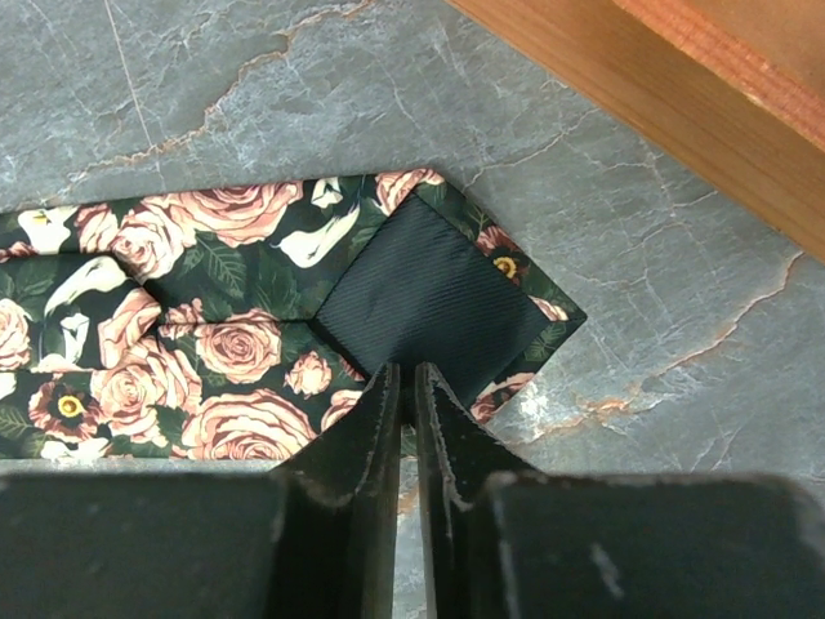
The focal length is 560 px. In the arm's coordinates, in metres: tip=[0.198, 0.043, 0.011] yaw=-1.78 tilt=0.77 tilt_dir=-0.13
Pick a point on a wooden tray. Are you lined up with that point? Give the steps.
Wooden tray: at (793, 93)
Where the gripper would land if lowered straight down: (407, 373)
Offset right in the image ~ 0.070 m
Offset up in the image ~ 0.060 m
Image right, in the arm's axes = (cos(yaw), sin(yaw)) = (cos(-1.78), sin(-1.78)) = (-0.208, -0.978)
Image up, in the arm's axes = (-sin(yaw), cos(yaw)) = (0.978, -0.208)
Move = offset right * image right + offset up * image up = 0.070 * (-0.208, -0.978) + 0.060 * (0.978, -0.208) = (0.044, -0.081) m
Goal = tip + move = (0.198, 0.043) + (0.044, -0.081) = (0.242, -0.038) m
Distance to move = sqrt(0.044**2 + (-0.081)**2) = 0.092 m
Lined up (within 0.02 m)? 0.092 >= 0.02, so no
